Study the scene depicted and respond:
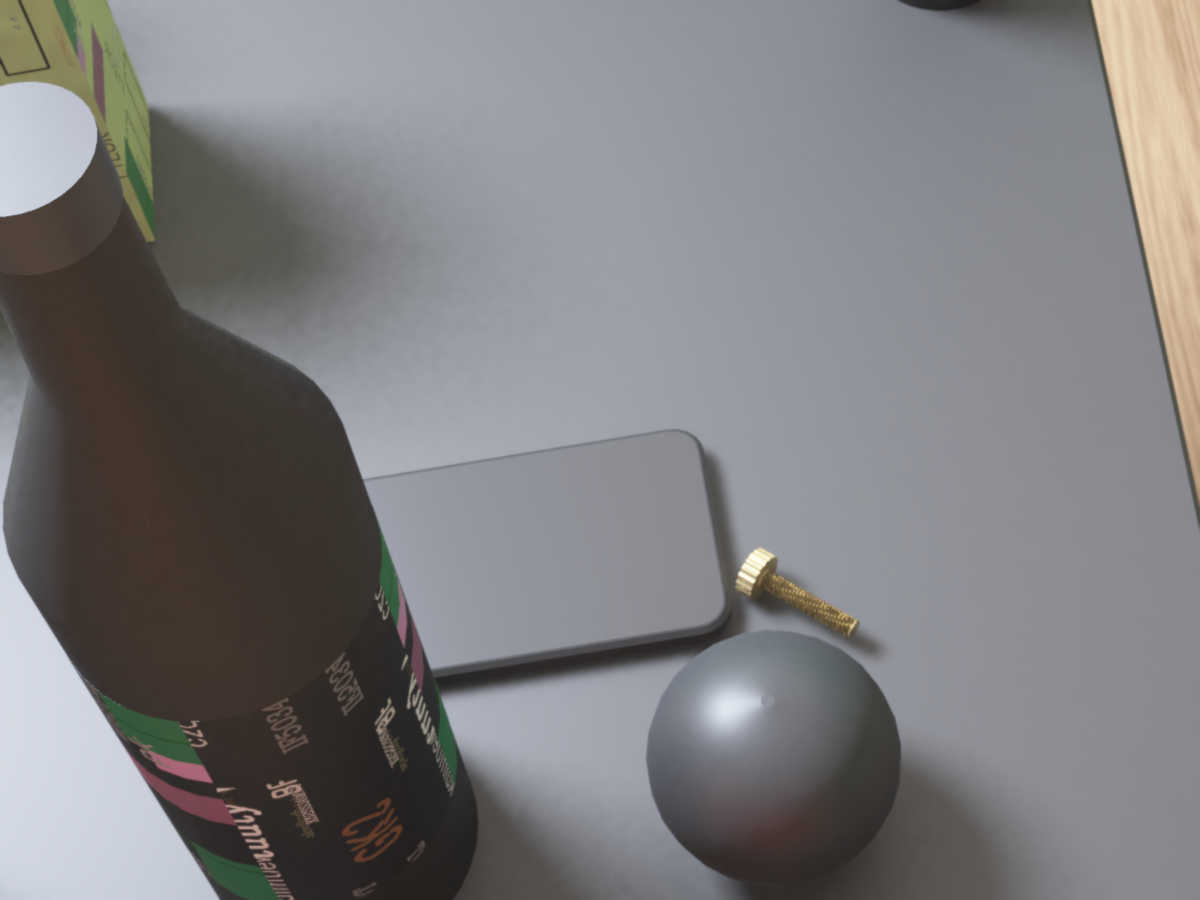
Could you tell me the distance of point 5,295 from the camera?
1.462ft

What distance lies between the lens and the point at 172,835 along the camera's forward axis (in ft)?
2.256

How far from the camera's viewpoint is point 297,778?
567 millimetres

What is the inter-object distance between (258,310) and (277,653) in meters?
0.277

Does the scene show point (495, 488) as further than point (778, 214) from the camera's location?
No

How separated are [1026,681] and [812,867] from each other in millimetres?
98

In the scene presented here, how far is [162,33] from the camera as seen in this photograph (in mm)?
849

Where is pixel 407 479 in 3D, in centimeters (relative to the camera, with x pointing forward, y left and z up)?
(73.2, 5.7, -0.9)

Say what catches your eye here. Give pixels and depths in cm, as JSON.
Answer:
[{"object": "ball", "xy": [773, 758], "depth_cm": 61.2}, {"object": "phone", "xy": [557, 554], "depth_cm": 71.3}]

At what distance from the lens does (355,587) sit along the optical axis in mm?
535

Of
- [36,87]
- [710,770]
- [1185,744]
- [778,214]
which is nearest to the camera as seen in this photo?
[36,87]

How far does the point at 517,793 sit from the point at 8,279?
0.287 metres

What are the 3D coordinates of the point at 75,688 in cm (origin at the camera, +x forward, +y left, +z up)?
(71.6, 15.3, -6.9)

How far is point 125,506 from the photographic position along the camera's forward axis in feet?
1.593

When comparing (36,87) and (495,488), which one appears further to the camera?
(495,488)

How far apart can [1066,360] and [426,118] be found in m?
0.228

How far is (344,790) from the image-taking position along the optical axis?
1.909 feet

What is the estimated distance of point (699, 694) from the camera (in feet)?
2.053
